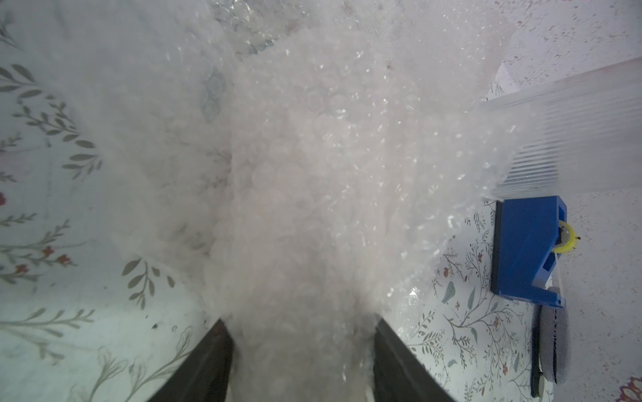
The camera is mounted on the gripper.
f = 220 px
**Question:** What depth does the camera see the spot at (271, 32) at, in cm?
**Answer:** around 16.2 centimeters

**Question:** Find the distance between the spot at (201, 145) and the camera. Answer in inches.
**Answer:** around 5.3 inches

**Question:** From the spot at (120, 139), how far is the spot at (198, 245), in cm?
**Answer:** around 6.6 centimeters

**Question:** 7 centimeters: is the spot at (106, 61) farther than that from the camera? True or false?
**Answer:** true

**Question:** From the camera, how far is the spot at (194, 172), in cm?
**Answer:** around 13.2 centimeters

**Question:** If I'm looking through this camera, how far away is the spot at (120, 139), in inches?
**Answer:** around 4.6 inches

